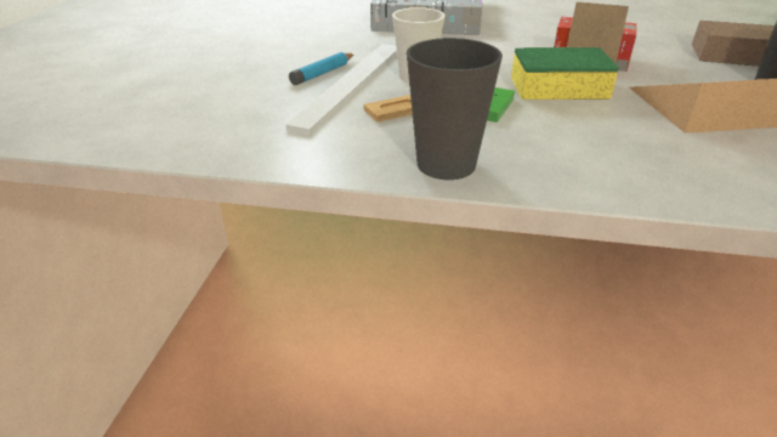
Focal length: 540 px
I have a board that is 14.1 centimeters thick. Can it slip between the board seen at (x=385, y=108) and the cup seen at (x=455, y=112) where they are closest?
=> no
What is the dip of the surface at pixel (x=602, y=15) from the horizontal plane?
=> 75 degrees
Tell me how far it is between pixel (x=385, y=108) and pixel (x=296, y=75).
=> 13.5 centimeters
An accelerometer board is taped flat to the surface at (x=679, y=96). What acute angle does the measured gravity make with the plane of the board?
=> 0 degrees
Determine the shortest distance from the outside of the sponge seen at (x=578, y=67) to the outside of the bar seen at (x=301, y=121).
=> 17.1 centimeters
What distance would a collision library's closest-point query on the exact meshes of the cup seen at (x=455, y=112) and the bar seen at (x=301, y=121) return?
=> 12.4 centimeters
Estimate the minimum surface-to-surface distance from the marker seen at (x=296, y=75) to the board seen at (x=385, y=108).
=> 11.0 centimeters
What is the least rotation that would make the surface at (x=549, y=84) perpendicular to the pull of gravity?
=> 90 degrees
